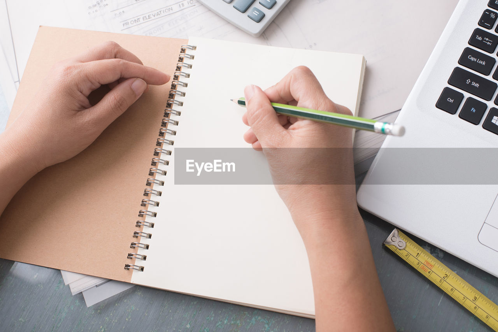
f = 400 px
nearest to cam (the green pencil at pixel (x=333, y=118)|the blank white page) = green pencil
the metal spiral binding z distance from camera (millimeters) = 351
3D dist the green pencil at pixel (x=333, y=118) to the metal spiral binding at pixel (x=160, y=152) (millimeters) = 158
